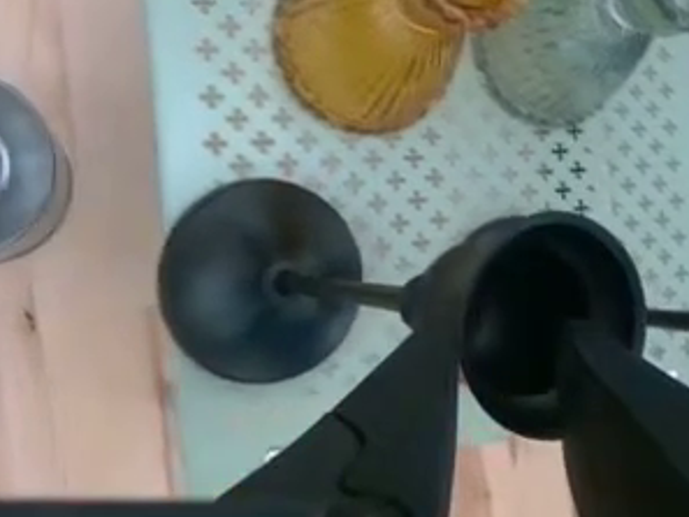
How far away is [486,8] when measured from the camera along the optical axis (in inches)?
7.38

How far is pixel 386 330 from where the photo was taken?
0.917 ft

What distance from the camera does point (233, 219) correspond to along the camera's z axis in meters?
0.25

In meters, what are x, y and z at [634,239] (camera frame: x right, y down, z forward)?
(0.121, -0.008, 0.304)

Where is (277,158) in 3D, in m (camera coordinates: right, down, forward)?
(-0.022, -0.035, 0.267)

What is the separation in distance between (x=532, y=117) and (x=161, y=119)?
5.36 inches

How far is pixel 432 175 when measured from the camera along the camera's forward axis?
0.926 feet

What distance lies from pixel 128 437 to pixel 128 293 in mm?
72

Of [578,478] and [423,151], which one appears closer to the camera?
[578,478]

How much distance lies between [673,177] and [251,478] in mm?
292

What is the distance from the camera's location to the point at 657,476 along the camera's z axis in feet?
0.21

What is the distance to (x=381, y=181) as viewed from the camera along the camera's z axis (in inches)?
10.88

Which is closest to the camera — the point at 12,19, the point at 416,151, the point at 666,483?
the point at 666,483

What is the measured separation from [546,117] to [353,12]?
0.324 ft

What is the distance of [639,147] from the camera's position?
306 mm

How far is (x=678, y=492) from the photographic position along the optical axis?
0.06m

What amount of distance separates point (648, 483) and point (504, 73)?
0.23 meters

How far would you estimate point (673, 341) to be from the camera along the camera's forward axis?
309 millimetres

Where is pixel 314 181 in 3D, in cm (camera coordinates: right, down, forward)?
(-1.0, -2.7, 27.0)

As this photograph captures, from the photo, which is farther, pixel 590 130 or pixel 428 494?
pixel 590 130

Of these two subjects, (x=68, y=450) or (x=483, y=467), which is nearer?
(x=68, y=450)

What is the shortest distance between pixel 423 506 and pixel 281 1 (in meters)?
0.22

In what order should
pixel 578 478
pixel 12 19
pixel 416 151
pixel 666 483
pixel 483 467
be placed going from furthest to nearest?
pixel 483 467
pixel 12 19
pixel 416 151
pixel 578 478
pixel 666 483
